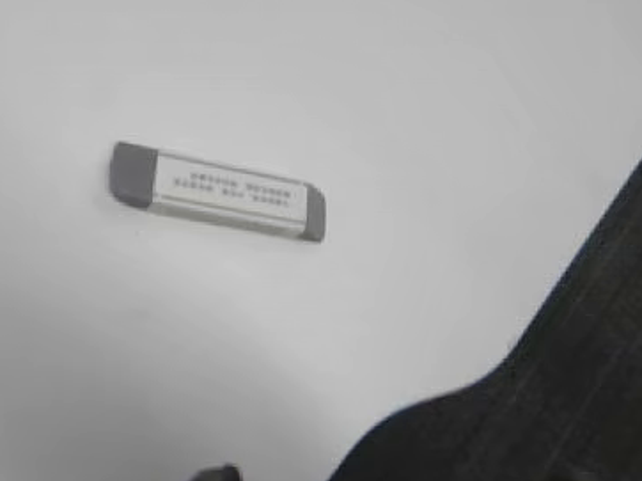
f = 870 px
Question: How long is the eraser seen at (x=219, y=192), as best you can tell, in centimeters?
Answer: Roughly 6.4 centimeters

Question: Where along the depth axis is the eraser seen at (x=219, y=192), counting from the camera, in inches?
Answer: Roughly 9.6 inches

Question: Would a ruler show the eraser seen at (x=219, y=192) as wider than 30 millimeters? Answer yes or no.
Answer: No

